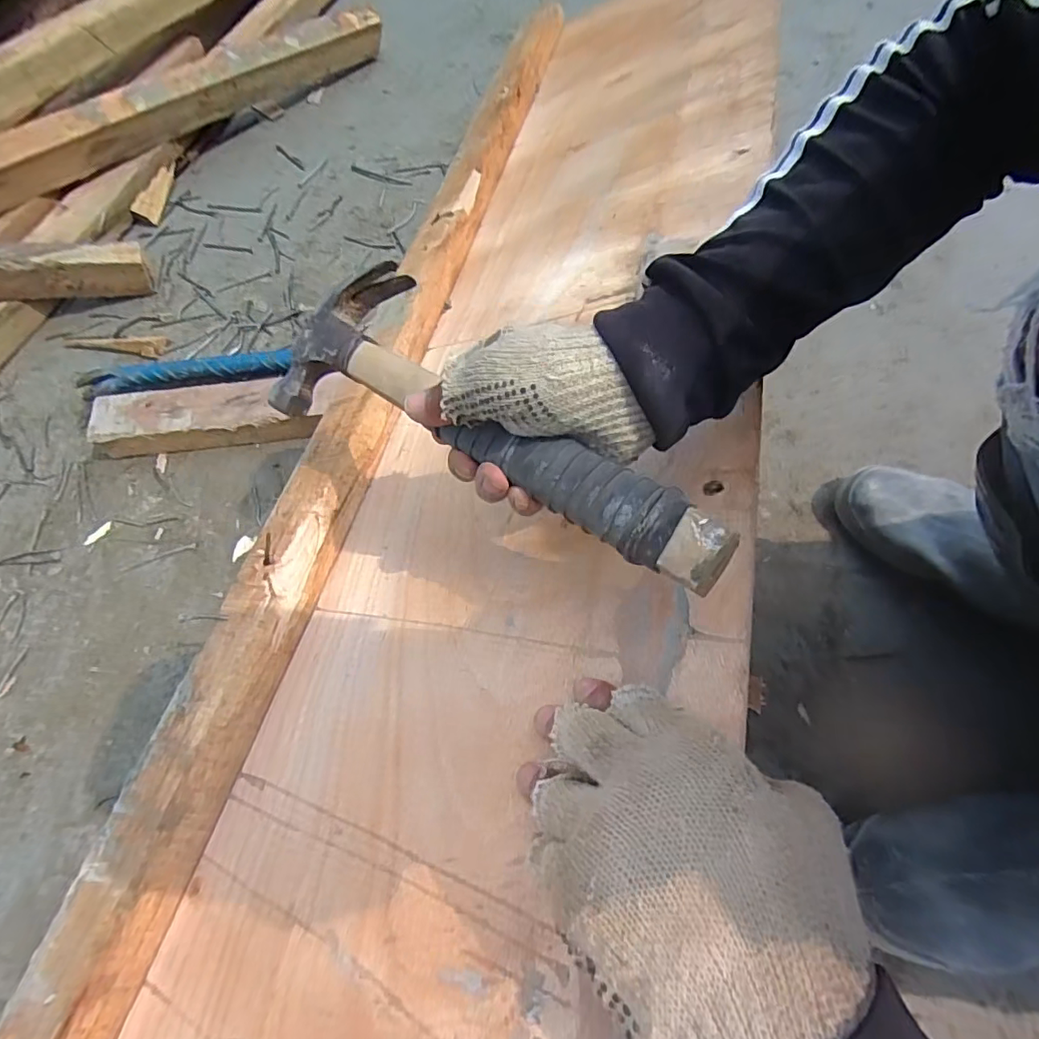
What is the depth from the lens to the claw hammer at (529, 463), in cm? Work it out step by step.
Edges: (292, 346), (737, 543)
Actual size parallel to the image plane ~ 27.9 cm
Size in pixels = sqrt((737 - 292)**2 + (543 - 346)**2) = 487 px
Focal length ~ 550 px
Depth = focal length * actual size / size in pixels = 550 * 27.9 / 487 = 31.5 cm
